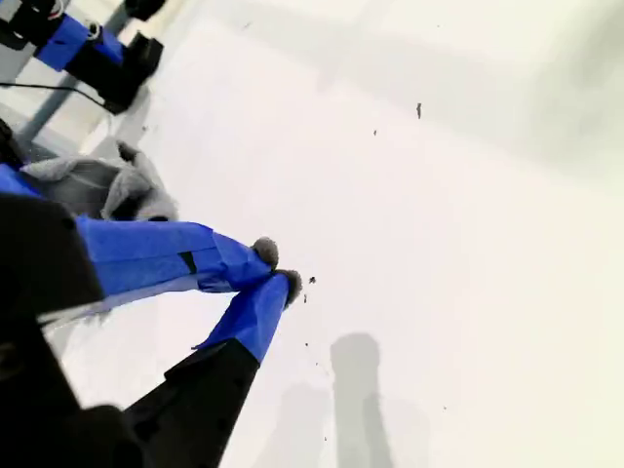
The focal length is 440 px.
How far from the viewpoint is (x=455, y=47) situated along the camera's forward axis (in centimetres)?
18.7

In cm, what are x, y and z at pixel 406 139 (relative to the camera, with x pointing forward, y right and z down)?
(18.7, 3.8, -4.0)

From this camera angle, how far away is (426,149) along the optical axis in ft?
0.58

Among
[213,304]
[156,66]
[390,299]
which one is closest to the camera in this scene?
[390,299]

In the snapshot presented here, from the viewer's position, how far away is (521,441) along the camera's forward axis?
110mm

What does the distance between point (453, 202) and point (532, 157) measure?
0.03m

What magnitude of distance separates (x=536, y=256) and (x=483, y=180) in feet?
0.12

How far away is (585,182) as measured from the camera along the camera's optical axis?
0.418ft

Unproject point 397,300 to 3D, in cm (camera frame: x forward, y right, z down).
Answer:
(15.7, 2.9, 2.4)

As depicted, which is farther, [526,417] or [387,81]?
[387,81]

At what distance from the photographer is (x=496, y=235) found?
0.14 m

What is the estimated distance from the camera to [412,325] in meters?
0.15

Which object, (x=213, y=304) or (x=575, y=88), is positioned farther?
(x=213, y=304)

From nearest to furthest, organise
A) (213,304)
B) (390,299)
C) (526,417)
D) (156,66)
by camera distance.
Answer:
1. (526,417)
2. (390,299)
3. (213,304)
4. (156,66)

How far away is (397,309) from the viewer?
6.15 inches

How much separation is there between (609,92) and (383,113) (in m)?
0.09

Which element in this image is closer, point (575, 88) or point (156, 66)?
point (575, 88)

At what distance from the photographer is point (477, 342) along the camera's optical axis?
0.422 ft

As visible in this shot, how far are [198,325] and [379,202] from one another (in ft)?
0.38

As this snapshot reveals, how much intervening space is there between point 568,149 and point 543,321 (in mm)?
54

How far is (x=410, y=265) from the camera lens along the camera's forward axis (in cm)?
15.9

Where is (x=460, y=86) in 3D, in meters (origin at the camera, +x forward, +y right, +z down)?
(0.176, 0.058, -0.059)

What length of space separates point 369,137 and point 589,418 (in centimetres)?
14.0
